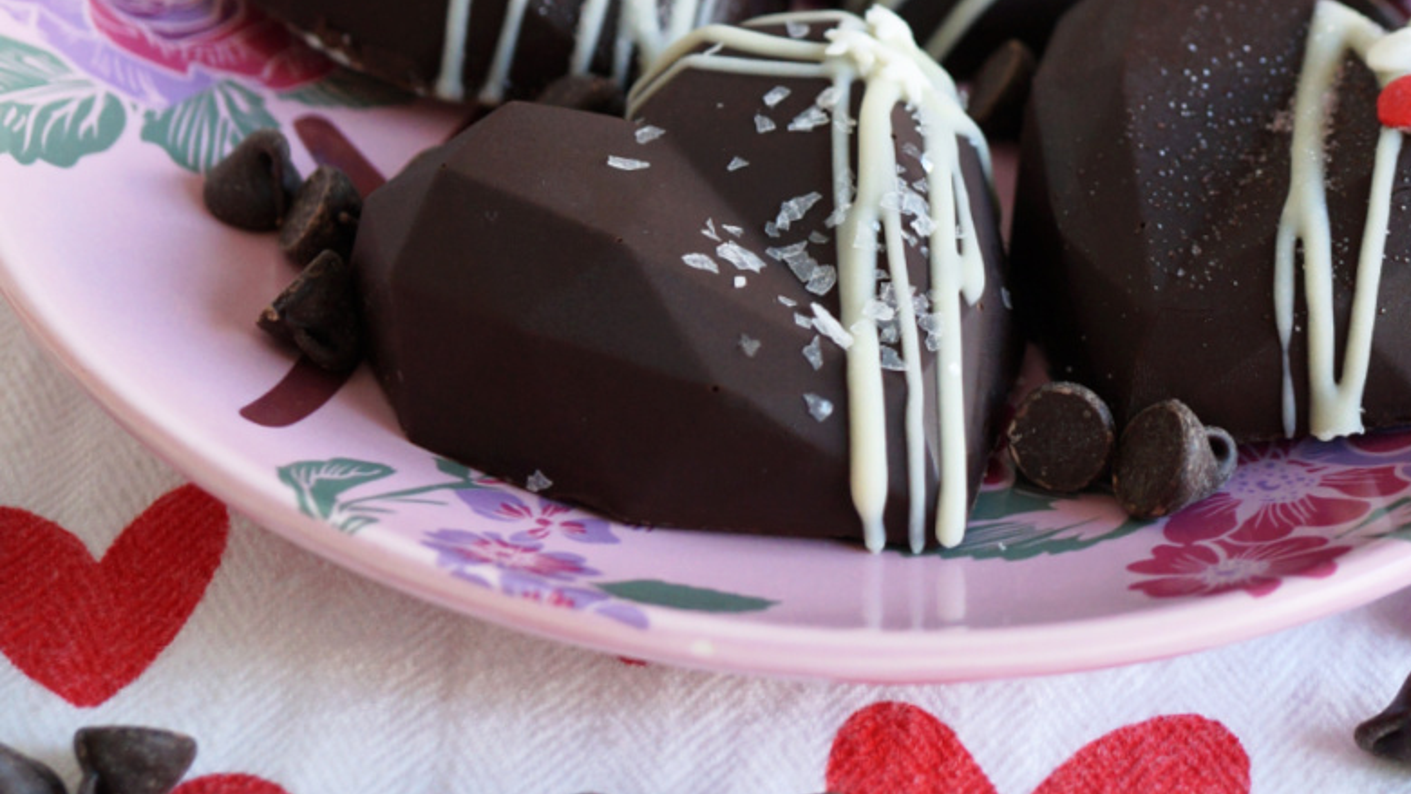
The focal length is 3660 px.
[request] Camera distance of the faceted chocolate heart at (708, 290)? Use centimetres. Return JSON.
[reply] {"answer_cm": 38.3}
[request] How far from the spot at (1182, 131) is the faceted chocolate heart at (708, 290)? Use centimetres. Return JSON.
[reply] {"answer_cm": 5.8}
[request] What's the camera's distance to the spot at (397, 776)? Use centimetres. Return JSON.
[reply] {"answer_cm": 37.9}
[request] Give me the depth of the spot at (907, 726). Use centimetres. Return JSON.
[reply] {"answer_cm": 38.7}
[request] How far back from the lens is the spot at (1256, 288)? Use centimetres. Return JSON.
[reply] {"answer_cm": 39.4}
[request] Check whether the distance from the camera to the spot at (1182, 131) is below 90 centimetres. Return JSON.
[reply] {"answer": true}
